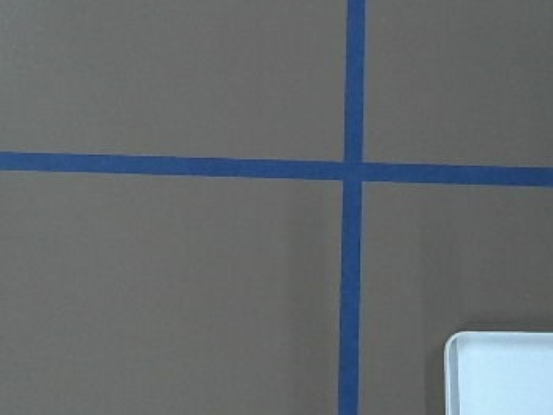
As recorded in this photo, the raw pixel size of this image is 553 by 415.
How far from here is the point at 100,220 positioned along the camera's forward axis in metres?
0.389

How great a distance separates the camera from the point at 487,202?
0.385m

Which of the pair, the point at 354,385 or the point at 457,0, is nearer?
the point at 354,385

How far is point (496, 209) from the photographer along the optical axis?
0.384m

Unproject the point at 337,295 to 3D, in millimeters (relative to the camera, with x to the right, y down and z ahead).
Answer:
(31, 45, 380)

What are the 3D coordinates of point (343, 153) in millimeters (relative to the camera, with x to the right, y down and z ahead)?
(36, -29, 390)

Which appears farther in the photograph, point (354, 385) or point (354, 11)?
point (354, 11)

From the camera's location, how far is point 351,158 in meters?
0.390

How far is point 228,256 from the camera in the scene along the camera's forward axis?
0.384m

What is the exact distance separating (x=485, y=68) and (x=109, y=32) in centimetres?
20.6

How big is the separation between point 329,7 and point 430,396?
8.35 inches

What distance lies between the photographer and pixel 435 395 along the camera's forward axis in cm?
37.2

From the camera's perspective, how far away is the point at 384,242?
1.257 ft

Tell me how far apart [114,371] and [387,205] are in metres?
0.165

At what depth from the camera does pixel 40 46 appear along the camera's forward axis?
0.402 metres

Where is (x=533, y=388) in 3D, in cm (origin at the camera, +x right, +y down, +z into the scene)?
(12.7, 9.0, 37.0)

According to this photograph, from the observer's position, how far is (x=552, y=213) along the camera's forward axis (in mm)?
383

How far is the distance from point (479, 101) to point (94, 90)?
208 mm

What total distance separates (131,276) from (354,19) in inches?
7.22

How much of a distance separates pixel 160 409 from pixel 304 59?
0.653 ft
